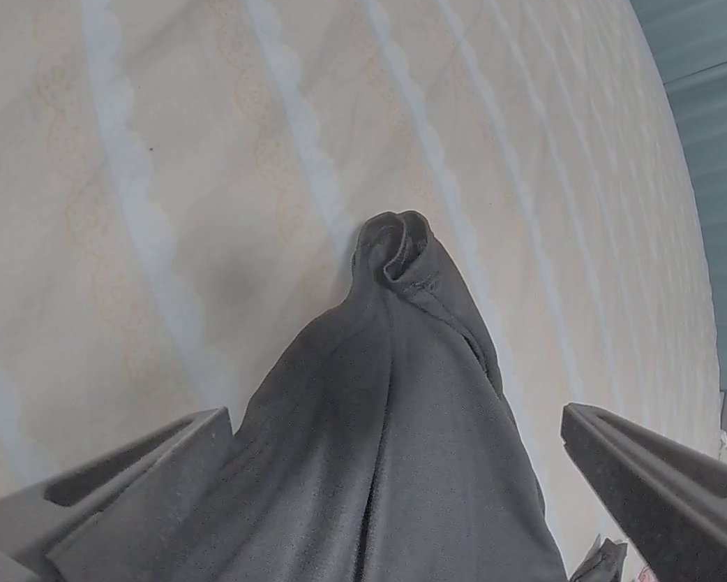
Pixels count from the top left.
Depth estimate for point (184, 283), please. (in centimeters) 13.0 centimeters.
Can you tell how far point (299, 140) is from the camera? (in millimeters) 154 millimeters.
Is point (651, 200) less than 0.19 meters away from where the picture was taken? No.
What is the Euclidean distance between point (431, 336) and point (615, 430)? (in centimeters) 11.4 centimeters.
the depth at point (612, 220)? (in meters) 0.339 meters.
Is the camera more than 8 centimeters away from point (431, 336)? Yes.
